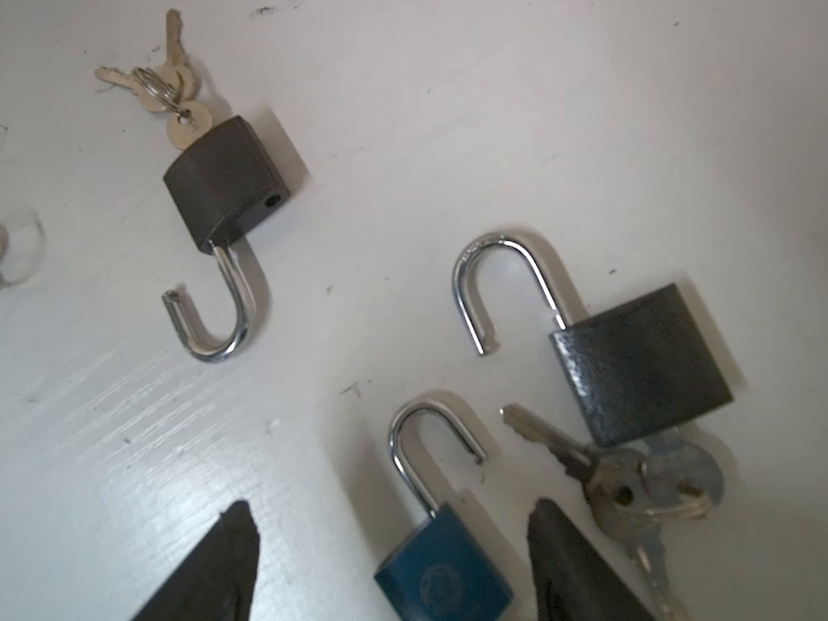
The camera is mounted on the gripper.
Question: Need to align with the black padlock at [643, 370]: what's my horizontal and vertical correction?
Answer: The offset is 6.2 cm right and 2.2 cm up.

Question: Does the hand have to go higher or lower in its camera image to point at the blue padlock at [441, 591]?
Answer: Go down.

Question: After a 4.3 cm push forward along its pointing axis, is the end effector still shy of the black padlock at [643, 370]?
Answer: no

